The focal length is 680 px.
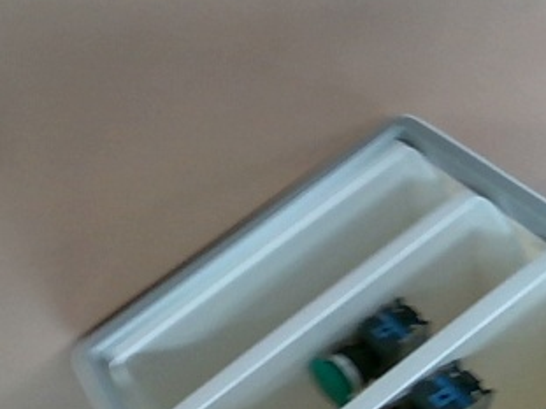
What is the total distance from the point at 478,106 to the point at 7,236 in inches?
14.63

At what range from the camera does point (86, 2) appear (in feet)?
1.06

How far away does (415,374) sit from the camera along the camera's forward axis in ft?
1.24

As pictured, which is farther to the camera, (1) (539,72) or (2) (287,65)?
(1) (539,72)

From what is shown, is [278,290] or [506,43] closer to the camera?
[278,290]

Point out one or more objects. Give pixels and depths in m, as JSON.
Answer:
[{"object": "green-capped button", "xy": [337, 373], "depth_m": 0.432}]

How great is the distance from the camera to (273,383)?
1.392ft

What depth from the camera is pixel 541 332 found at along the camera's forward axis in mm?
411

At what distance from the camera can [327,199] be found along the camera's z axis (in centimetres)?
47.3

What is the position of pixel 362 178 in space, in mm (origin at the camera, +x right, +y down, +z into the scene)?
(60, -18, 476)

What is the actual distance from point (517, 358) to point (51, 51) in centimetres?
31.2

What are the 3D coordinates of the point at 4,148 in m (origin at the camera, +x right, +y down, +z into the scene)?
(-0.139, -0.029, 0.342)

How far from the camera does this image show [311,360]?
0.43 m

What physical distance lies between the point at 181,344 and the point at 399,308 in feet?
0.48

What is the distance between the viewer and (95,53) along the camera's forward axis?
342mm

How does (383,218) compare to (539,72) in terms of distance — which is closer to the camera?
(383,218)

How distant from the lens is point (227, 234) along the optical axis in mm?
474

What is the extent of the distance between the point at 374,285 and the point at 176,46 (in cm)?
18.8
